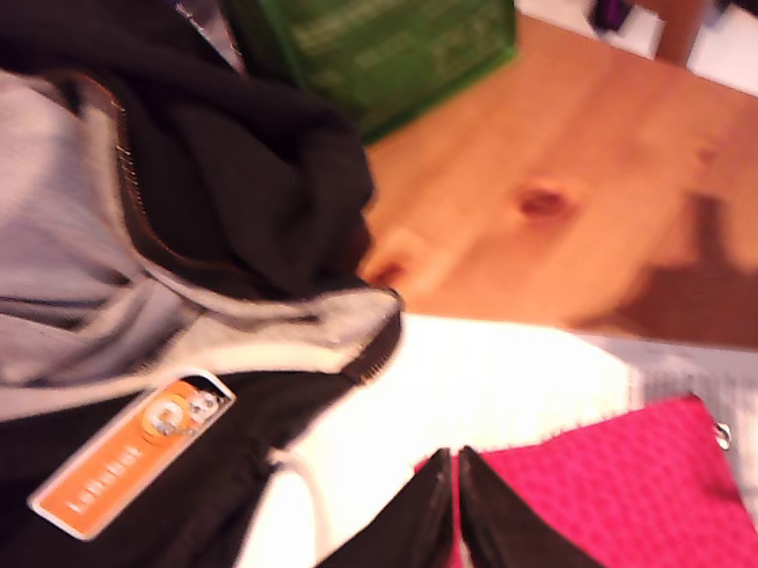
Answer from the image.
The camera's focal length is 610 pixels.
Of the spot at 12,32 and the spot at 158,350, the spot at 158,350 is lower.
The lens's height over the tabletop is 31.2 centimeters.
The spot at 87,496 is 1.8 centimeters above the tabletop.
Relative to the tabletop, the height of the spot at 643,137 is 0.0 centimeters.
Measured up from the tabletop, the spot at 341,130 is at 6.9 centimeters.
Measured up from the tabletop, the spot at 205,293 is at 3.6 centimeters.
